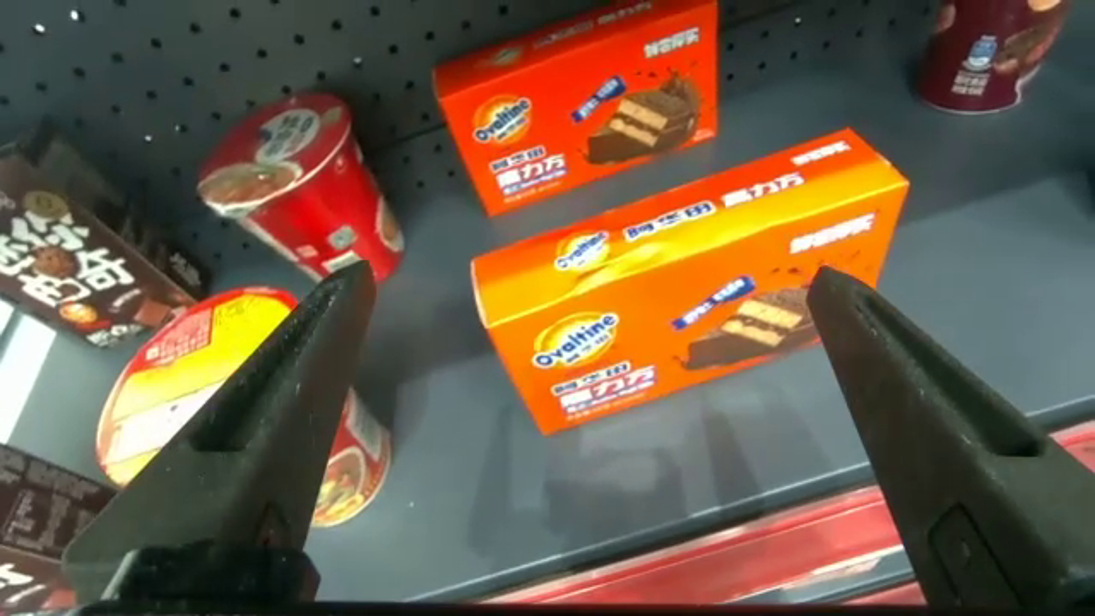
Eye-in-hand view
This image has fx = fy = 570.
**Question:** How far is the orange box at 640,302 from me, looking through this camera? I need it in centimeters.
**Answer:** 23.3 cm

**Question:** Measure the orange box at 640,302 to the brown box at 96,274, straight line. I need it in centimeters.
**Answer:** 37.2 cm

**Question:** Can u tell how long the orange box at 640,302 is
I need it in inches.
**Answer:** 6.8 in

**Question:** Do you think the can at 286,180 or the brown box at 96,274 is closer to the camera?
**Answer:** The can

